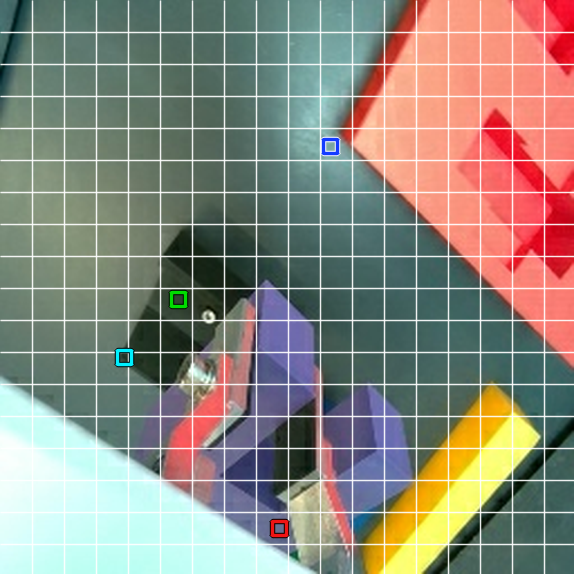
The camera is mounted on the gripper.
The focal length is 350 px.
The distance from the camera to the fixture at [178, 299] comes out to 0.297 m.
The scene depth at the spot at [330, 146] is 0.271 m.
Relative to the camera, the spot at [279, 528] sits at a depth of 0.205 m.
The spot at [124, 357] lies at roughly 0.278 m from the camera.
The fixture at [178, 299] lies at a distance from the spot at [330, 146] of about 0.157 m.
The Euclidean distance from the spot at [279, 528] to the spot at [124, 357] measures 0.159 m.
